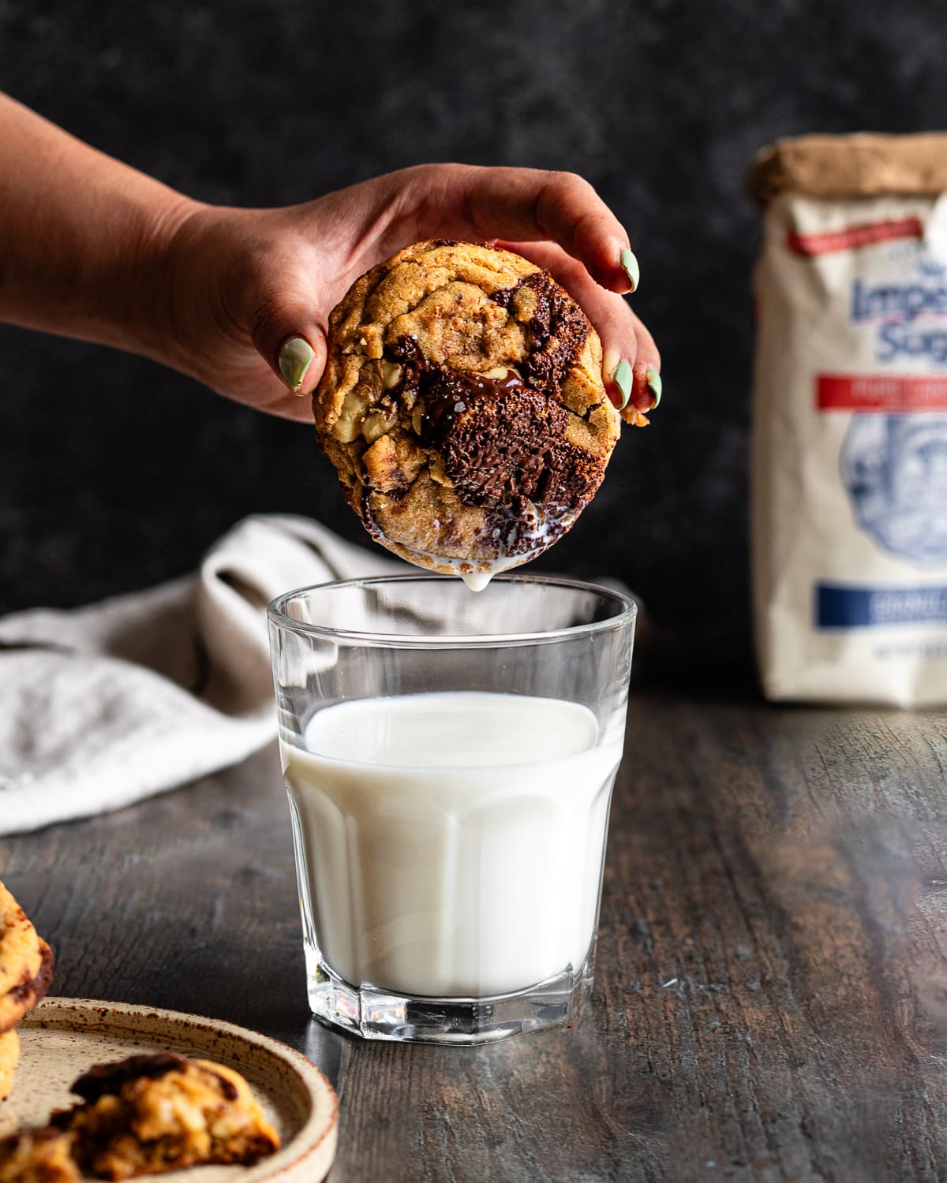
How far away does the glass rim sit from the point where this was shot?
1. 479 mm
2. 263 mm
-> 1.
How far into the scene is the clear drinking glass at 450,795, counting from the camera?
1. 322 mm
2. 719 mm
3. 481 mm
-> 3.
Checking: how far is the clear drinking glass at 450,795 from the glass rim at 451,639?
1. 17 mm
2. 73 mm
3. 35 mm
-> 3.
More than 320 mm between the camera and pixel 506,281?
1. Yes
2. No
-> 1.
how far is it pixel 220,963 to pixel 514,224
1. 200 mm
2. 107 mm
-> 1.
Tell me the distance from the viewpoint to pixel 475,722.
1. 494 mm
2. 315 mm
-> 1.
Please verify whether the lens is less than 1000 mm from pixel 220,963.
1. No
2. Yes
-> 2.
